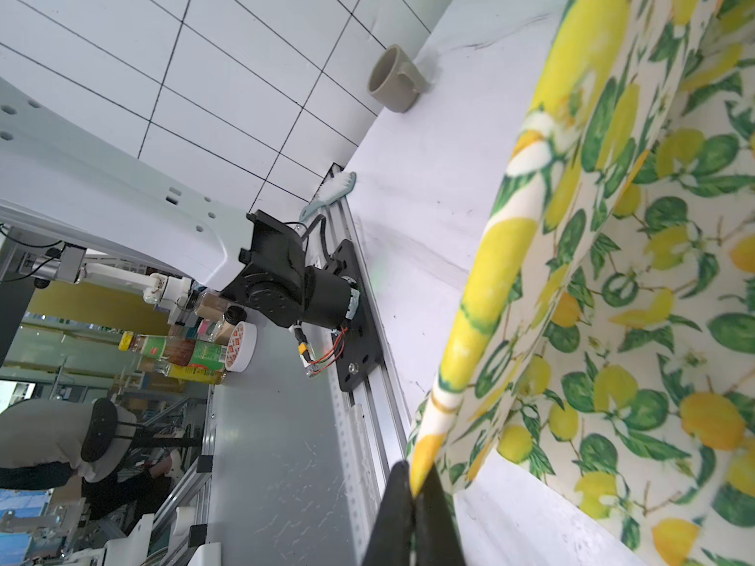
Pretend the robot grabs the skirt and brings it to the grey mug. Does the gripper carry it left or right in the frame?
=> left
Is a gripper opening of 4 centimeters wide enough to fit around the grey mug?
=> No
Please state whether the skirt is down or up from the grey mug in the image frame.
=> down
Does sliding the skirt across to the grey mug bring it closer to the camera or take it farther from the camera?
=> farther
